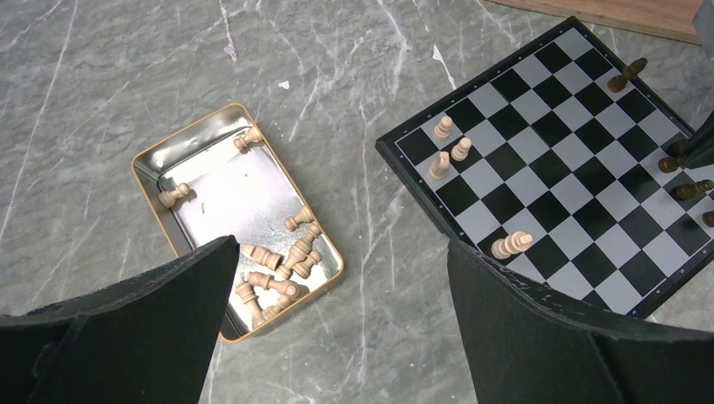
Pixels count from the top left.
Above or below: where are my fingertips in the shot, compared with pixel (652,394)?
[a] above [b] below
[a]
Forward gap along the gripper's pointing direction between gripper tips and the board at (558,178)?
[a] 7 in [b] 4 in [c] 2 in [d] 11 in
[a]
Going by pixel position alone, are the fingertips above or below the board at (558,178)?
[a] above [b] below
[b]
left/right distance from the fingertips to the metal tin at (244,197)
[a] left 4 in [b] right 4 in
[a]
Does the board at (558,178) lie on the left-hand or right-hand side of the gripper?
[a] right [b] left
[a]
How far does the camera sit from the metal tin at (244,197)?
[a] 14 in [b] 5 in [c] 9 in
[a]
